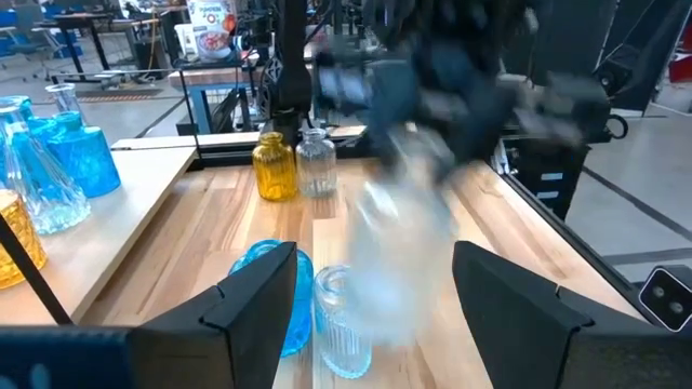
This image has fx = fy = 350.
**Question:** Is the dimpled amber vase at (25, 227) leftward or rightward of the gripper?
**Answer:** left

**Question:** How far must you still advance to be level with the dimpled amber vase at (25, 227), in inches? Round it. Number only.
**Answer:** 8

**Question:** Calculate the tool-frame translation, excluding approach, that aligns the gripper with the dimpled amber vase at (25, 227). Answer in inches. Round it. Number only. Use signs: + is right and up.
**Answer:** (-13, -3)

